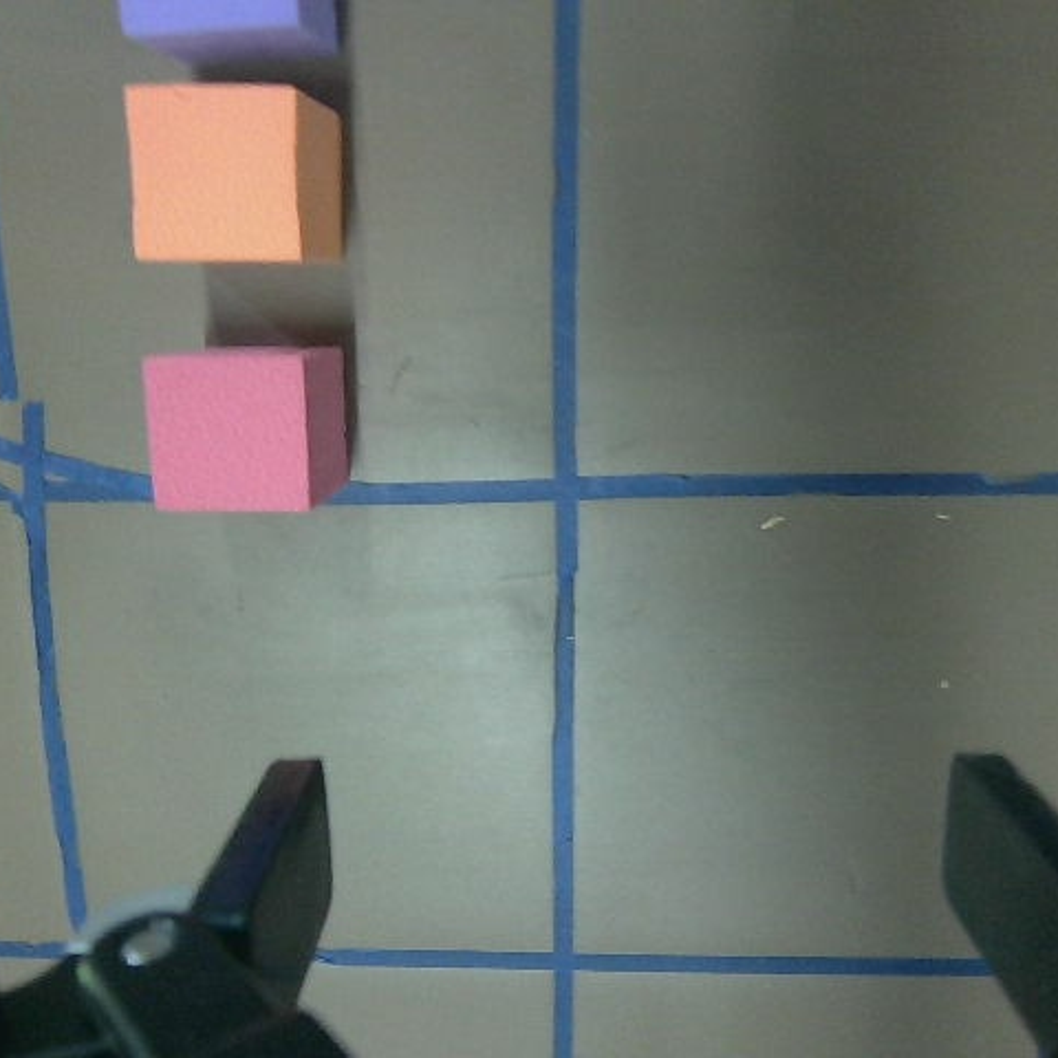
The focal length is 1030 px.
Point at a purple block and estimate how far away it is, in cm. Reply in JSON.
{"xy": [258, 38], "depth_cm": 35.9}
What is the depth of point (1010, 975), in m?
0.123
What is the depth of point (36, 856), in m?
0.501
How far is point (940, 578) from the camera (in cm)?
44.7
